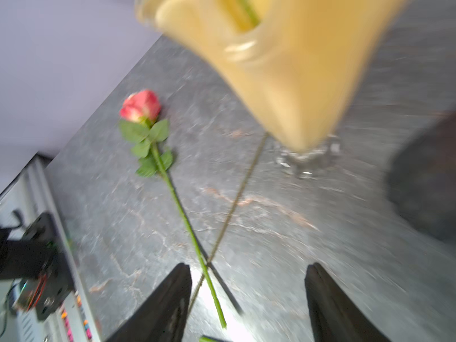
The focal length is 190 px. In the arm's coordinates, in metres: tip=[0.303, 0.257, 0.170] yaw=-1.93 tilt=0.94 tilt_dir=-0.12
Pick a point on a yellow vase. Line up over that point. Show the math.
Yellow vase: at (291, 64)
Where the gripper would land: (287, 268)
Offset right in the picture ≈ 0.033 m
Offset up in the picture ≈ 0.080 m
Picture right, in the arm's axes = (cos(yaw), sin(yaw)) = (cos(-1.93), sin(-1.93)) = (-0.352, -0.936)
Picture up, in the arm's axes = (-sin(yaw), cos(yaw)) = (0.936, -0.352)
Move = offset right * picture right + offset up * picture up = 0.033 * (-0.352, -0.936) + 0.080 * (0.936, -0.352) = (0.063, -0.059) m
New position = tip + move = (0.303, 0.257) + (0.063, -0.059) = (0.366, 0.198) m
Length of the move = sqrt(0.063^2 + (-0.059)^2) = 0.086 m
Lined up before the move (within 0.02 m)? 0.086 >= 0.02, so no
